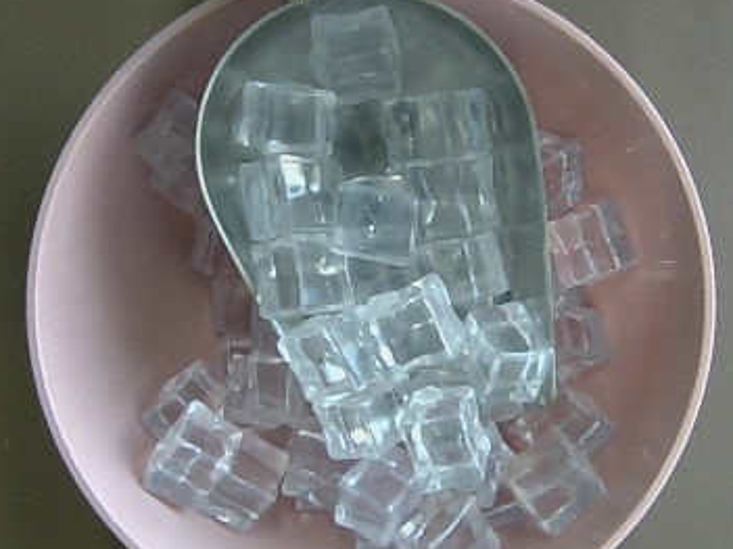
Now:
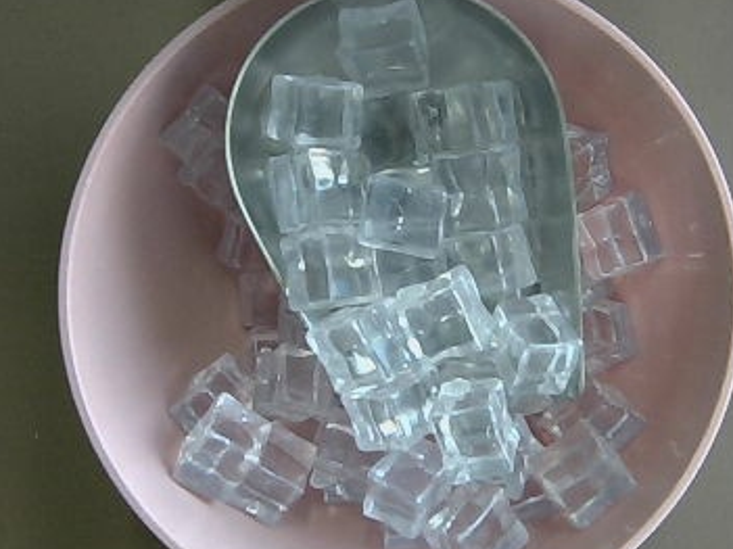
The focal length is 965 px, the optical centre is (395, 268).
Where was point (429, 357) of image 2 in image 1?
[400, 366]
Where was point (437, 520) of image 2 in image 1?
[409, 528]
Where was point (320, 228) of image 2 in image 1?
[291, 236]
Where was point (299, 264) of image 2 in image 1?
[270, 271]
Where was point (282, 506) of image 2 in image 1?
[254, 514]
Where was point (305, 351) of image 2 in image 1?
[277, 359]
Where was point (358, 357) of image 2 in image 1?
[329, 366]
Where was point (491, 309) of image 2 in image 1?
[463, 317]
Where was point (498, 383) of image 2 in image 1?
[469, 391]
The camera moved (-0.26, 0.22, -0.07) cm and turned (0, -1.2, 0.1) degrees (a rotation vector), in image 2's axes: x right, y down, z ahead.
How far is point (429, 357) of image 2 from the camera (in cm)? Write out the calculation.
Match in image 1: (400, 366)
Lens distortion: small
Corrected for the turn = (400, 366) rotated by (0, 1.2, -0.1) degrees = (420, 366)
Disparity in x = 420 - 429 = -9 px, too small to triangulate
Estimated depth ≈ 29.0 cm
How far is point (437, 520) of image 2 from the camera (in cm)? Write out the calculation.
Match in image 1: (409, 528)
Lens distortion: small
Corrected for the turn = (409, 528) rotated by (0, 1.2, -0.1) degrees = (430, 528)
Disparity in y = 528 - 520 = 8 px, too small to triangulate
Estimated depth ≈ 30.0 cm
